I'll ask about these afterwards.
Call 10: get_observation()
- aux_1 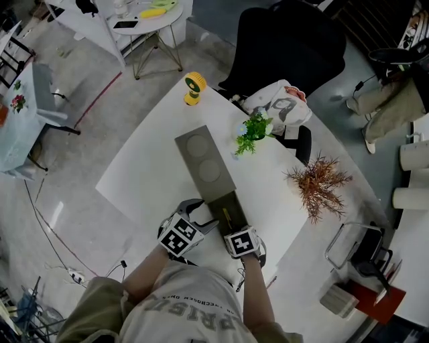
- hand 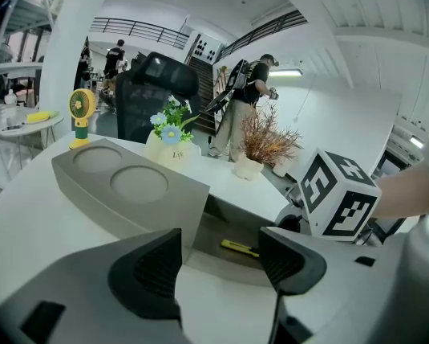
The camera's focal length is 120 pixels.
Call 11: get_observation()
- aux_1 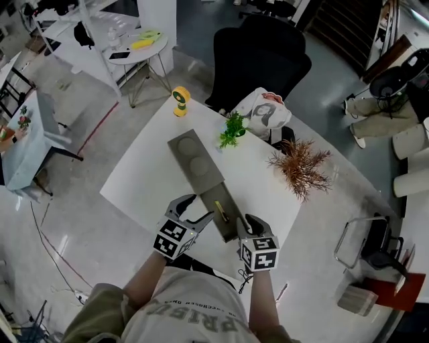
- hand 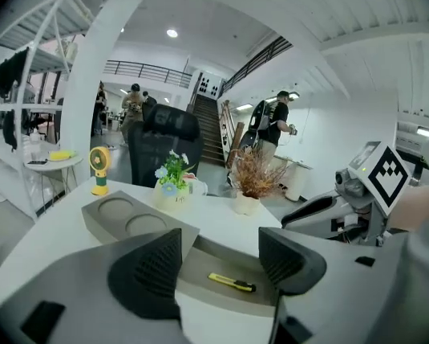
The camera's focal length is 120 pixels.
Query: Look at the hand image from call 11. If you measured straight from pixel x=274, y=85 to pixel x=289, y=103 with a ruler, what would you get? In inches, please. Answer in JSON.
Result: {"estimate_in": 27.9}
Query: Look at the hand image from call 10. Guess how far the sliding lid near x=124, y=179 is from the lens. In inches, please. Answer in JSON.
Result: {"estimate_in": 5.9}
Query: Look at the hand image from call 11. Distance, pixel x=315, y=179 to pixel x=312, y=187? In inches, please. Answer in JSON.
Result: {"estimate_in": 6.2}
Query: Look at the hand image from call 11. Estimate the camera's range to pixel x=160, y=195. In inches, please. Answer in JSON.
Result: {"estimate_in": 14.5}
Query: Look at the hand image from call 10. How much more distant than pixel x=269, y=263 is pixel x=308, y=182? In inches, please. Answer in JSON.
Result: {"estimate_in": 2.1}
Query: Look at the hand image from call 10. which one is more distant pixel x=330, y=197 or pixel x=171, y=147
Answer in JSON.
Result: {"estimate": "pixel x=171, y=147"}
